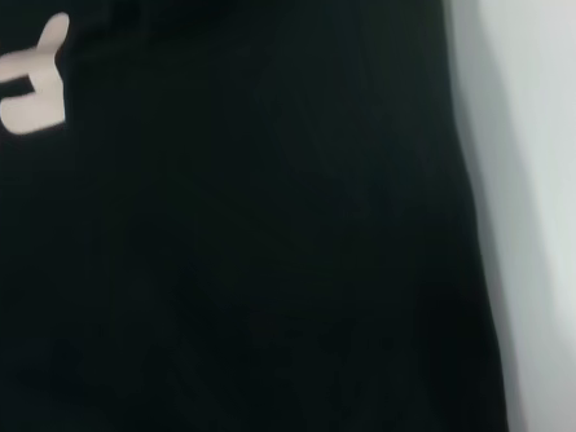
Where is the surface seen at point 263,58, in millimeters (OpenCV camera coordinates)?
(-8, -53, 265)

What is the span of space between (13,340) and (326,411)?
129 millimetres

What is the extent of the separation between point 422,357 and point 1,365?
0.535 ft

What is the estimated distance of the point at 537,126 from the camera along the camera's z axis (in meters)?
0.23

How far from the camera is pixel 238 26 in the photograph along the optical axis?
268 mm

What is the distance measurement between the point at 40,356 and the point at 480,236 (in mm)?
166

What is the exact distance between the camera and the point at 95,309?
282 mm

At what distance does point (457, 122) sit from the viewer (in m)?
0.25

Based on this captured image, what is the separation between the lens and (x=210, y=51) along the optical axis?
273 mm

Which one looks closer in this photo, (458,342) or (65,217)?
(458,342)

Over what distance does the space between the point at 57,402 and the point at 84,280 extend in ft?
0.15

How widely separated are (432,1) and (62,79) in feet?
0.46

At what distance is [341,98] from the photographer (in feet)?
0.82

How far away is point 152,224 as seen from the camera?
0.28 meters

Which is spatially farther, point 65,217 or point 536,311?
point 65,217

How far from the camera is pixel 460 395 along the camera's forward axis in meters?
0.23

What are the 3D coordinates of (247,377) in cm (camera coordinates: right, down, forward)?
(-1.3, 5.3, 25.6)

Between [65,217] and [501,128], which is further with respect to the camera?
[65,217]

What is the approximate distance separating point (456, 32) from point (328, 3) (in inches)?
1.63

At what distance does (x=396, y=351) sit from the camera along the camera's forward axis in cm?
23.5

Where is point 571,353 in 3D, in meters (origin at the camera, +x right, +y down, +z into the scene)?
(0.081, 0.039, 0.227)
